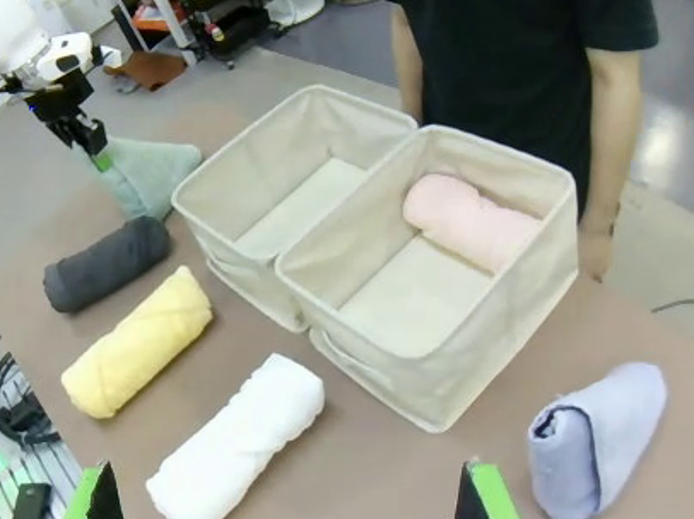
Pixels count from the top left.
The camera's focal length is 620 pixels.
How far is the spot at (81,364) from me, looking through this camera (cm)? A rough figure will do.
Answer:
About 72 cm.
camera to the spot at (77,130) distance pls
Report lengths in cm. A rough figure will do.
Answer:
About 81 cm.
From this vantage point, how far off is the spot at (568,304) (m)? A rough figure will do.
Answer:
About 0.70 m.
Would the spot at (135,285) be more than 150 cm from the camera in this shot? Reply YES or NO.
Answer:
NO.
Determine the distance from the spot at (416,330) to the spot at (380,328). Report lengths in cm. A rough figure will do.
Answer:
About 4 cm.
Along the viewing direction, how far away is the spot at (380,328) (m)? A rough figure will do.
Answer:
About 0.74 m.
